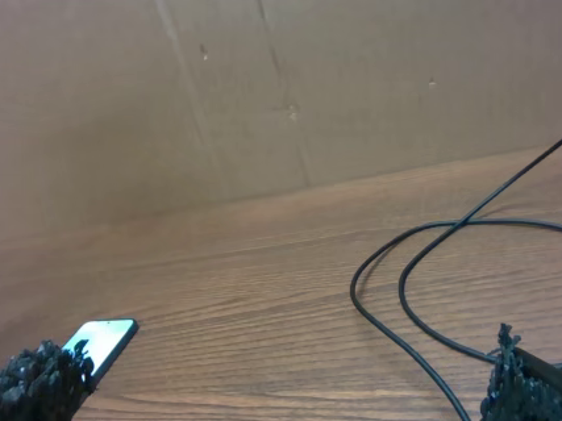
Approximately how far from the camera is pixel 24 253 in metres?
0.778

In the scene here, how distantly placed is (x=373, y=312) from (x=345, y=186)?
0.281m

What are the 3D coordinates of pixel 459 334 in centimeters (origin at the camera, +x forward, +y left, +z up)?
(32.2, -13.7, -9.5)

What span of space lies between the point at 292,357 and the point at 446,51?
417mm

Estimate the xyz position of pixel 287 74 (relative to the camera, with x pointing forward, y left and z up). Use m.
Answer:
(0.590, -0.010, 0.188)

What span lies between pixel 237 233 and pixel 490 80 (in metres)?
0.384

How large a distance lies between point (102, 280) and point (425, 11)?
0.545 metres

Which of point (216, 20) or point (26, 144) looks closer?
point (216, 20)

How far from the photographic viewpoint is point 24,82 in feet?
2.269

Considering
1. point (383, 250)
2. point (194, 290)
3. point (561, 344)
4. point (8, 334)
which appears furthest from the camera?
point (8, 334)

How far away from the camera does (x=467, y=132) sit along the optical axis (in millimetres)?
569

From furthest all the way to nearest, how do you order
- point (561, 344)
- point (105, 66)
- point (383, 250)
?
point (105, 66), point (383, 250), point (561, 344)

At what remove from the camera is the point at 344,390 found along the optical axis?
30.9 centimetres

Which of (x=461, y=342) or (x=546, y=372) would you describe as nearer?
(x=546, y=372)

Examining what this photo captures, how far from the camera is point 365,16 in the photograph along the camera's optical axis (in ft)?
1.754

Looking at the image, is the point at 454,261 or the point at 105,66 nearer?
the point at 454,261

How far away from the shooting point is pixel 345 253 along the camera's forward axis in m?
0.467

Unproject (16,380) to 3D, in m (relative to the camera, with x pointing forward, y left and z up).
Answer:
(0.074, 0.046, -0.029)

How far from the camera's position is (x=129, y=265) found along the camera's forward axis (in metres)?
0.601

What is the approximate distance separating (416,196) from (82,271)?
19.07 inches

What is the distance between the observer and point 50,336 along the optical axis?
494 mm

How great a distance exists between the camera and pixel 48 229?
0.829 m

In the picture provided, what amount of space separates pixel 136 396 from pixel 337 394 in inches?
6.97
